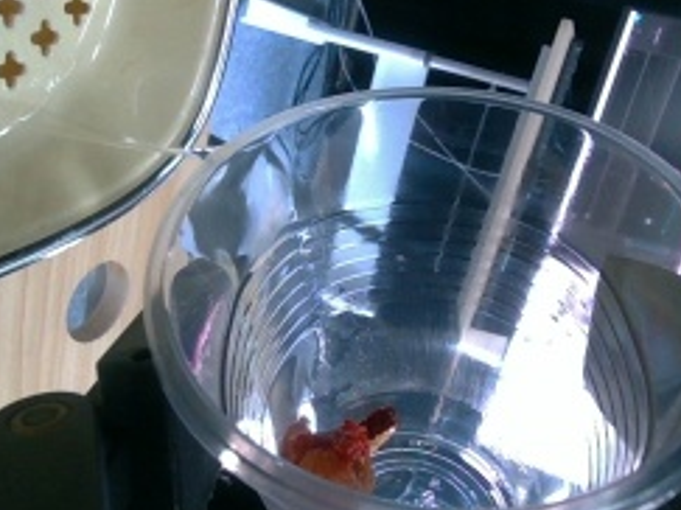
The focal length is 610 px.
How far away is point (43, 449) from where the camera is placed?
6.3 centimetres

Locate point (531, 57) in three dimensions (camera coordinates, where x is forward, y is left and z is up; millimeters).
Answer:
(1902, -597, 617)

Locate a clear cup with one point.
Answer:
(452, 357)

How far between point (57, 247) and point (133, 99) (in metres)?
0.044

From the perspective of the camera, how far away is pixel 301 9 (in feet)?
5.696

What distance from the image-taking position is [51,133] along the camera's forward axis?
0.450 ft

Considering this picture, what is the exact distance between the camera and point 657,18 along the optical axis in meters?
1.470

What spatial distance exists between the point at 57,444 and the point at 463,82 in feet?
5.705

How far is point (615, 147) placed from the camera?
10.1 cm

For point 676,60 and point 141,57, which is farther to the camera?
point 676,60

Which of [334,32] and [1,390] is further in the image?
[334,32]

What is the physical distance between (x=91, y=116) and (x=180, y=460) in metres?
0.096

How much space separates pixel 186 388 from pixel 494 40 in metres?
2.038

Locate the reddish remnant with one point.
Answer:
(340, 446)

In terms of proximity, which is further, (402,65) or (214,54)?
(402,65)

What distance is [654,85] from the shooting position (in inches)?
59.42

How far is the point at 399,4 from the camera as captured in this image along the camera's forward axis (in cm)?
199.3

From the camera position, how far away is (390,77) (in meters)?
1.742

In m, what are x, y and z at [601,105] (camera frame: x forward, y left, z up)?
(1.561, -0.674, 0.387)
